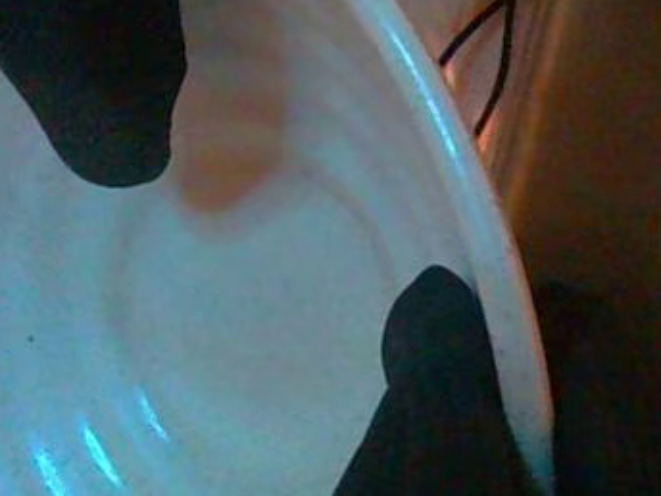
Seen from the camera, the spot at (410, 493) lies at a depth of 2.4 inches.
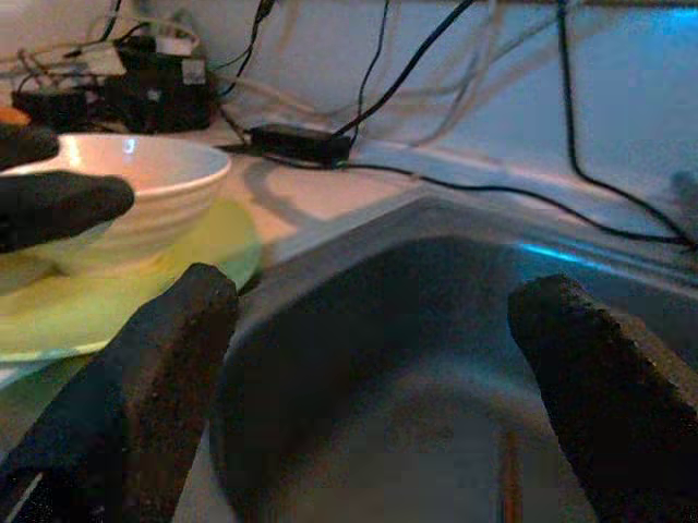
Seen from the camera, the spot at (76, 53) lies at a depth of 25.6 inches.
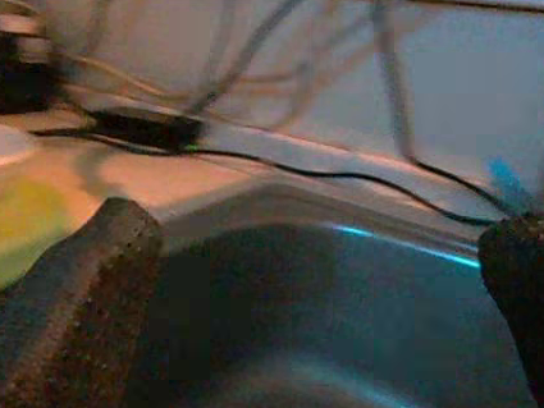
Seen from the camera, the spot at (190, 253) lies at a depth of 16.0 inches.
